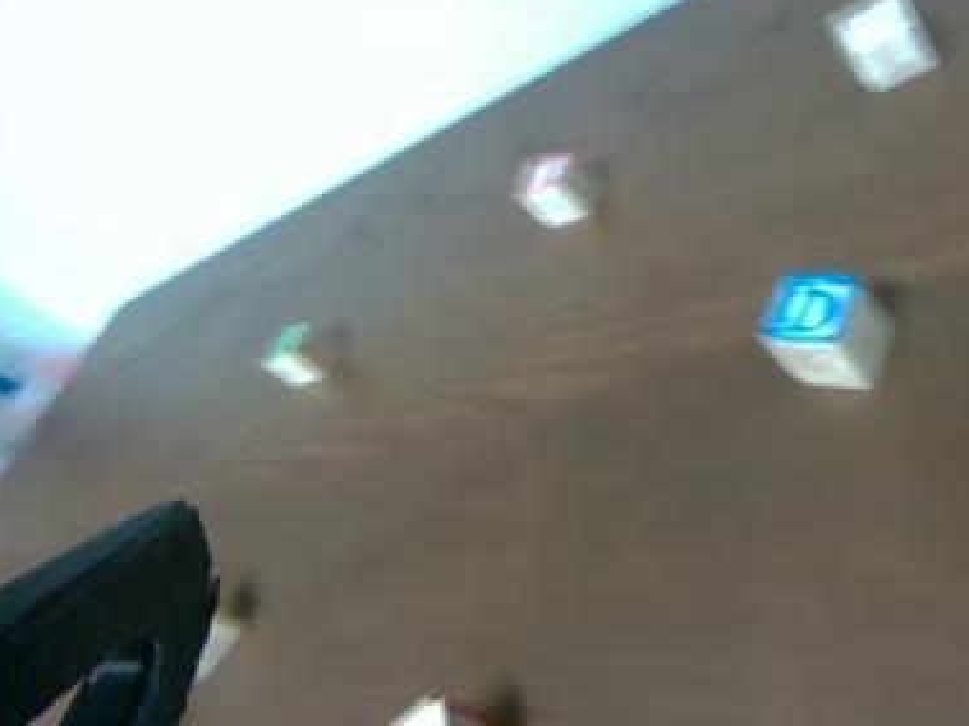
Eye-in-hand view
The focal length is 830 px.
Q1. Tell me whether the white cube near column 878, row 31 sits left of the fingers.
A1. Nope

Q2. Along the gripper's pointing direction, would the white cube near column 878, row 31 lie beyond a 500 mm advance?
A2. Nope

